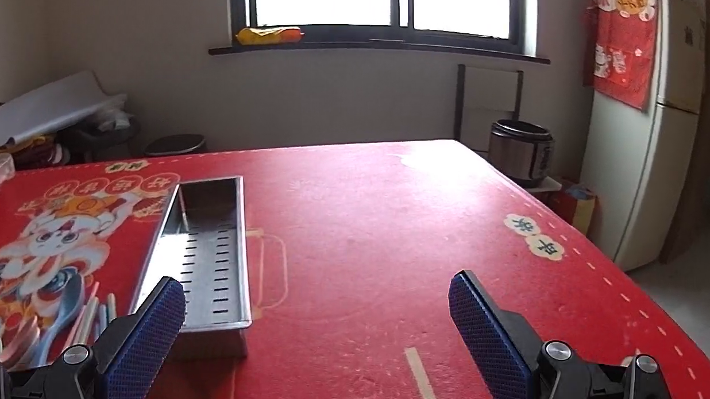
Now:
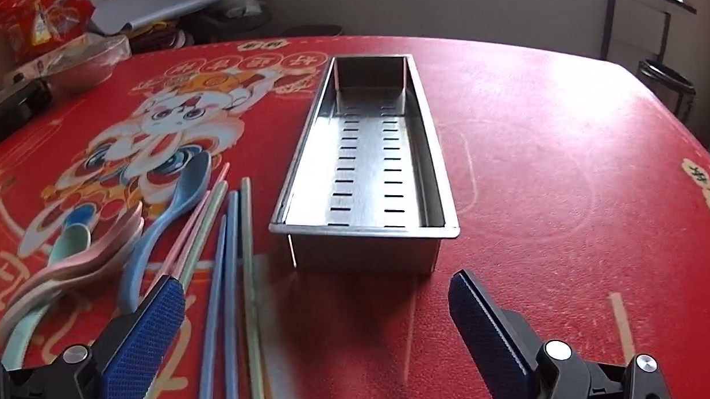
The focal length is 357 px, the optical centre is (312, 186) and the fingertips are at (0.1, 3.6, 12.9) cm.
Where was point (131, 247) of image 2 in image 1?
[33, 350]
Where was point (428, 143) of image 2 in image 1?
[242, 256]
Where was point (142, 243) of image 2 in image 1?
[40, 347]
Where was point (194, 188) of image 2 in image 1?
[74, 303]
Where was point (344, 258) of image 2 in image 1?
[179, 349]
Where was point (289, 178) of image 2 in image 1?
[135, 295]
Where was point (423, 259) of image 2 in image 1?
[237, 345]
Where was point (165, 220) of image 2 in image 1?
[54, 330]
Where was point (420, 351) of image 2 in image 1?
out of view
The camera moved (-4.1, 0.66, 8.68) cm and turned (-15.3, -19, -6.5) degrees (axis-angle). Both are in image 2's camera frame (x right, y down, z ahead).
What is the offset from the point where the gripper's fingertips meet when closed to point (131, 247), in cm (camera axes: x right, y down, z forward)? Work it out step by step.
Same point in image 1: (33, 350)
Lens distortion: too large to triangulate
Depth ≈ 20.7 cm
Right of the camera ≈ -11.7 cm
Down from the camera ≈ 3.9 cm
From the fingertips = (right, down, depth) - fingertips = (-11.7, 3.9, 20.7) - (0.1, 3.6, 12.9) = (-11.8, 0.3, 7.8) cm
If I closed now, would that point be between the fingertips? no
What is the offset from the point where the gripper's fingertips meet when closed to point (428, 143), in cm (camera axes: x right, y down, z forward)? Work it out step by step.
Same point in image 1: (242, 256)
Lens distortion: too large to triangulate
Depth ≈ 23.6 cm
Right of the camera ≈ 8.0 cm
Down from the camera ≈ -2.9 cm
From the fingertips = (right, down, depth) - fingertips = (8.0, -2.9, 23.6) - (0.1, 3.6, 12.9) = (7.9, -6.5, 10.7) cm
If I closed now, would that point be between the fingertips? no
